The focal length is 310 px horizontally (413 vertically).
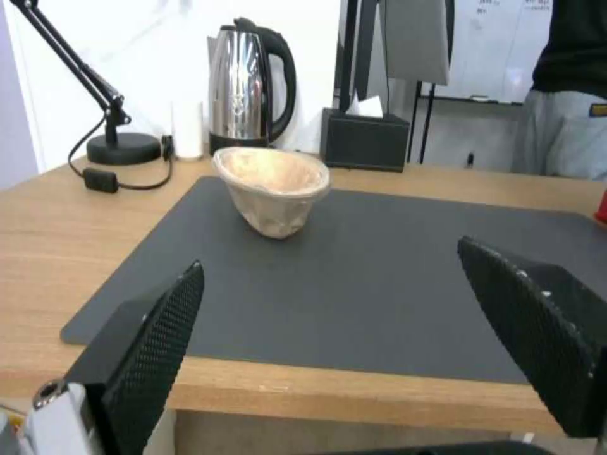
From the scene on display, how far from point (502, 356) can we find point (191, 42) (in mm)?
807

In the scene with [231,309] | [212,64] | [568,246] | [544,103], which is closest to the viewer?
[231,309]

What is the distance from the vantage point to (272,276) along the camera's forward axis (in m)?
0.330

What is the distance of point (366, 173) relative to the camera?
0.718 metres

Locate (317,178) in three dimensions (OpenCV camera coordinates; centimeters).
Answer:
(1.8, -5.6, 42.2)

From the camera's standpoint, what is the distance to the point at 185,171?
0.613 m

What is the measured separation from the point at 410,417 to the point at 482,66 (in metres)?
2.928

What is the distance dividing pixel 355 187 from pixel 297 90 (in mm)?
300

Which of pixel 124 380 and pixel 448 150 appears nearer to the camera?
pixel 124 380

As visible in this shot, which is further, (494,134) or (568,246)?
(494,134)

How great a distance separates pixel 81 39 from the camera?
0.761 metres

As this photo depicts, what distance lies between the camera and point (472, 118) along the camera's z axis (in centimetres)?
277.3

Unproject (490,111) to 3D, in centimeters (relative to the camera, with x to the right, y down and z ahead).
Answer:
(166.8, -82.2, 274.1)

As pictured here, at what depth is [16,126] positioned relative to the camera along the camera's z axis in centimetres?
77.4

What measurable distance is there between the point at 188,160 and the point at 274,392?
55.4cm

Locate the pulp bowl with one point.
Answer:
(272, 189)

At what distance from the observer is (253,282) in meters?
0.317

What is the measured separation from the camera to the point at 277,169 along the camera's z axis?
0.498 metres
